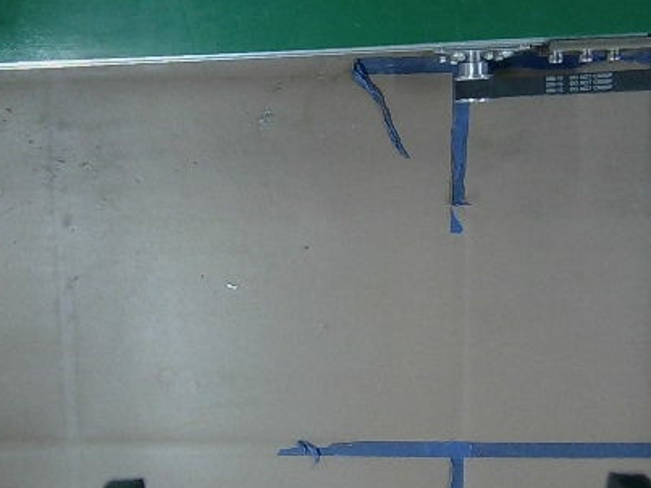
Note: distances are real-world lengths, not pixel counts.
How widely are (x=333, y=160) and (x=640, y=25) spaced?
0.602 ft

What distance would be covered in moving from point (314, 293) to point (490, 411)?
132 mm

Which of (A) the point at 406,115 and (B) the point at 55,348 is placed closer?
(A) the point at 406,115

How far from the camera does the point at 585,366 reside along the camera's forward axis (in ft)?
1.534

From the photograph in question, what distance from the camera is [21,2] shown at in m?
0.385

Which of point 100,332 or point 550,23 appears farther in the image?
point 100,332

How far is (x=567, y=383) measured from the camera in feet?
1.541

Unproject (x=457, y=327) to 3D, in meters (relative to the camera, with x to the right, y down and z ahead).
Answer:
(0.082, 0.051, 0.468)

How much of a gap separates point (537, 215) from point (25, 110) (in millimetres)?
321

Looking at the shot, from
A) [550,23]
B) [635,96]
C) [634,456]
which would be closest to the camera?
[550,23]

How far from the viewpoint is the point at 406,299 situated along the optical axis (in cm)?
46.7

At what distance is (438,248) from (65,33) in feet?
0.804

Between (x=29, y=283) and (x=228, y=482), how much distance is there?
0.180 meters

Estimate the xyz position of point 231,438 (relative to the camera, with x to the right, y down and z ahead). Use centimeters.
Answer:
(-6.0, 12.5, 48.4)

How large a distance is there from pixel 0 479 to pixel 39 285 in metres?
0.134

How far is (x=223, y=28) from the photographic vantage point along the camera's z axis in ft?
1.245

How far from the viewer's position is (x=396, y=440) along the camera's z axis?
0.479 meters

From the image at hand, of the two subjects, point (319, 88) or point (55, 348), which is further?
point (55, 348)

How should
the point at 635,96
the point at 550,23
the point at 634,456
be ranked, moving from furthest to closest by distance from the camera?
the point at 634,456 > the point at 635,96 > the point at 550,23

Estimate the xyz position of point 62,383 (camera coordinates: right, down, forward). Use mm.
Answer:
(-170, 90, 485)

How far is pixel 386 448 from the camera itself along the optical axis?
0.480 m

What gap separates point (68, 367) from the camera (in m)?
0.483

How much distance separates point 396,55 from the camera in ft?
1.466
